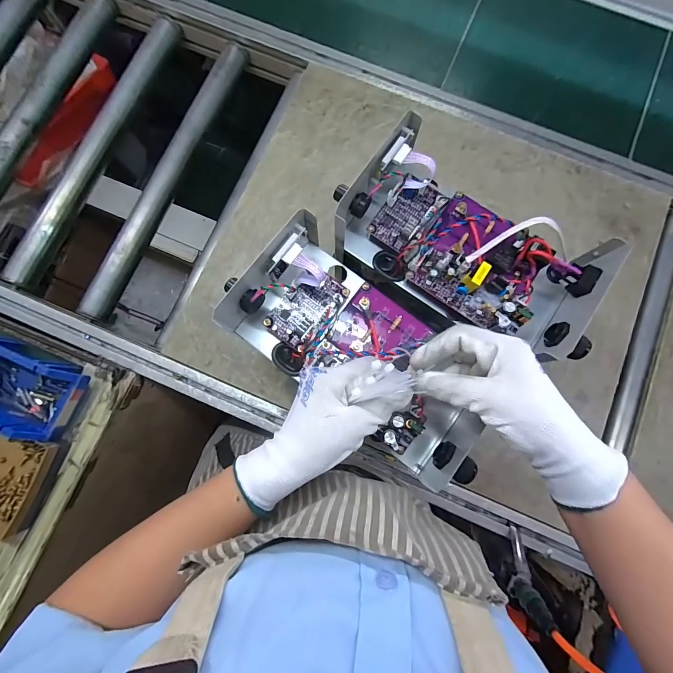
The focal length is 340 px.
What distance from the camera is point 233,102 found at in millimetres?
1472

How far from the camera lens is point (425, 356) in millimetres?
281

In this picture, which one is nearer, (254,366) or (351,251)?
(351,251)

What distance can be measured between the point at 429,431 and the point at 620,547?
0.645ft

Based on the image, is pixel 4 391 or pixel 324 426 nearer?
pixel 324 426

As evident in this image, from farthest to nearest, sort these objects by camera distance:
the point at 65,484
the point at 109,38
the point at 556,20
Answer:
the point at 109,38 → the point at 556,20 → the point at 65,484

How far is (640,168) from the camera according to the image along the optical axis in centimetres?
60.5

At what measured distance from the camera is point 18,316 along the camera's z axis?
1.930 ft

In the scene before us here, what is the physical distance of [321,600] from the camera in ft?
0.60

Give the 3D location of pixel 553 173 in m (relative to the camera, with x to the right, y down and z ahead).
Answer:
(0.393, -0.294, 0.611)

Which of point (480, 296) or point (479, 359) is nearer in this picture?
point (479, 359)

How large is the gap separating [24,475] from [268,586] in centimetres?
52.4

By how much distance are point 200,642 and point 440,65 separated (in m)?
0.87

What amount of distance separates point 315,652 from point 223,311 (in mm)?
279

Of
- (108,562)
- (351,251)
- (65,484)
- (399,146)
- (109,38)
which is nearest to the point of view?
(108,562)

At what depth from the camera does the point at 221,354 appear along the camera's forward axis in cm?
54.6

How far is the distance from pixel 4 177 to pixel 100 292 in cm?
35.4

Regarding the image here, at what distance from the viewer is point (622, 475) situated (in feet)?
0.74

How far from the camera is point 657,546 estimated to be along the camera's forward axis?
0.713ft

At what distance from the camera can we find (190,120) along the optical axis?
2.080 feet

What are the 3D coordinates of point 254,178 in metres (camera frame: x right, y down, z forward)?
(-0.149, -0.285, 0.610)

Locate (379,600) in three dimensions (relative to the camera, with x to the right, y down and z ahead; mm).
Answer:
(24, 148, 190)

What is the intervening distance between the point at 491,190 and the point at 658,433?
1.576 ft
